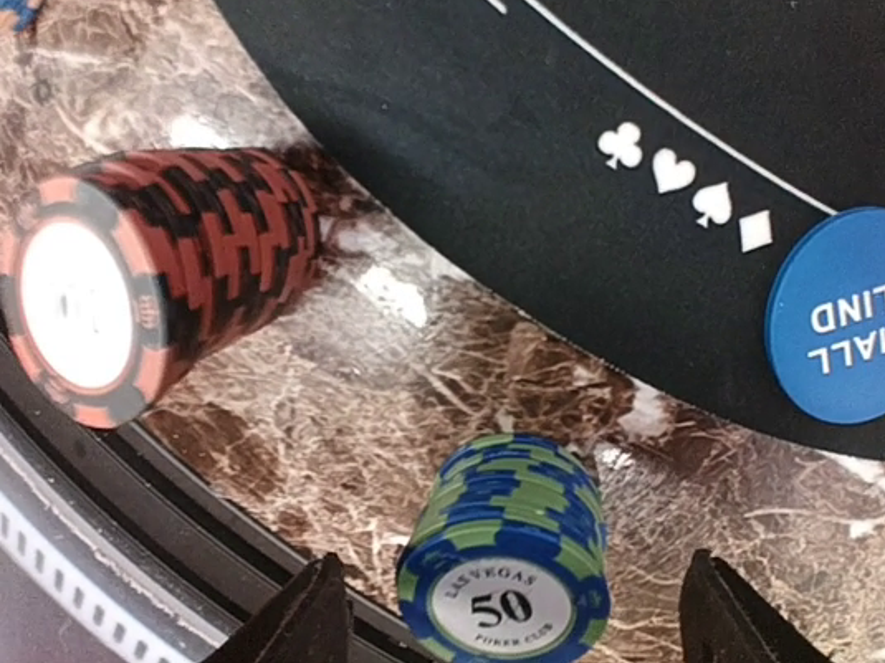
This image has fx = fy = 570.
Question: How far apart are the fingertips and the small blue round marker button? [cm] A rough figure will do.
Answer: Roughly 9 centimeters

